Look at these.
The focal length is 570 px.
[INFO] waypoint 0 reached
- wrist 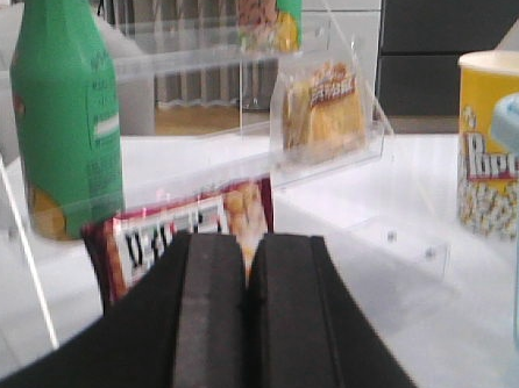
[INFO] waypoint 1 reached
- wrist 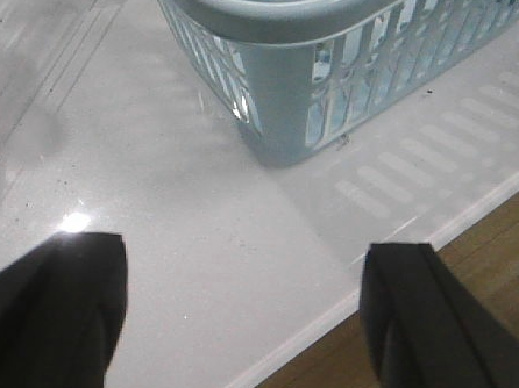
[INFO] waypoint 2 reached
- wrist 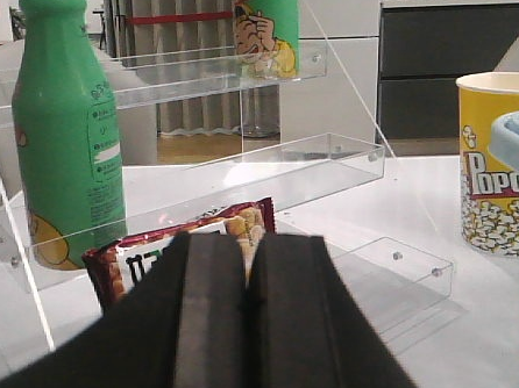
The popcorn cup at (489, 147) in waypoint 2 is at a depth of 375 millimeters.
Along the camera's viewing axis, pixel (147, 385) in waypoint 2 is 70 millimeters out.
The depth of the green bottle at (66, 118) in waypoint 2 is 352 millimeters.
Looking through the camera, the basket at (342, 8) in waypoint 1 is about 229 millimeters away.
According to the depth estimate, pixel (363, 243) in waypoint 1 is 379 millimeters from the camera.
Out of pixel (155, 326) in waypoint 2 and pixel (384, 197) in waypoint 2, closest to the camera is pixel (155, 326) in waypoint 2.
